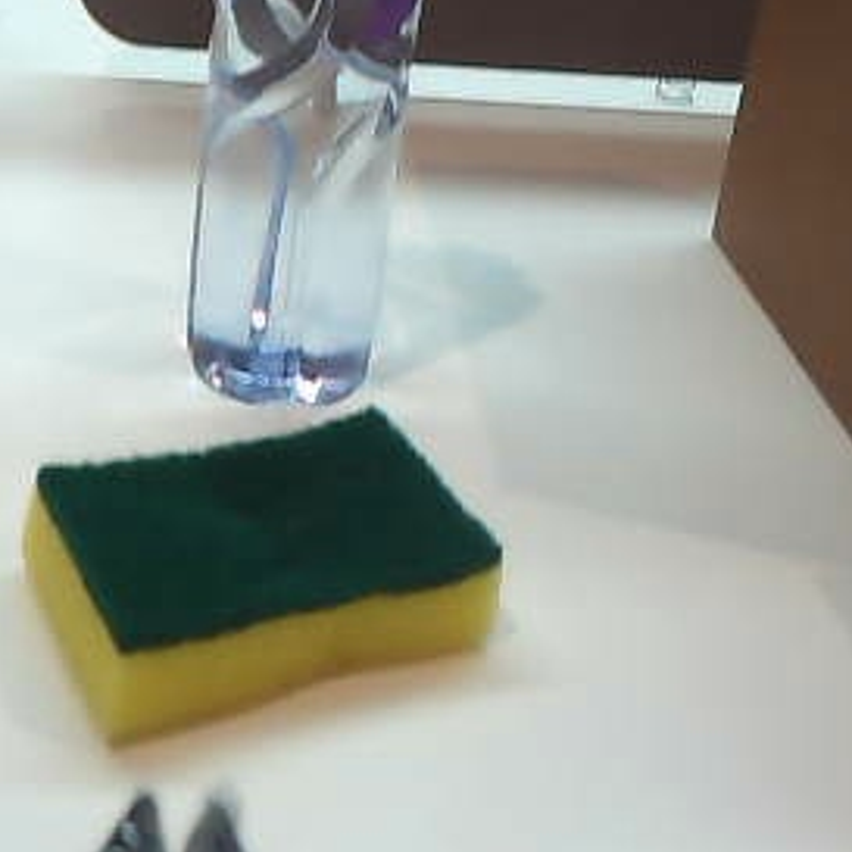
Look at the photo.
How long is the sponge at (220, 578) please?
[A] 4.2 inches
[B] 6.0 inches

A

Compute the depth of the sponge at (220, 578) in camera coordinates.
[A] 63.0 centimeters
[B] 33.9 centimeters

B

